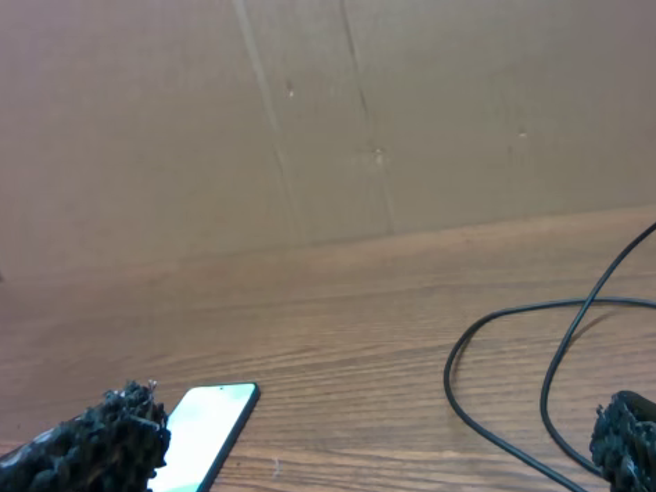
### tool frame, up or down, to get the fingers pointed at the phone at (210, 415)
Down

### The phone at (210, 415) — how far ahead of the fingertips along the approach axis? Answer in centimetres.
21.4 cm

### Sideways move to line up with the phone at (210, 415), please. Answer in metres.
Left: 0.155 m

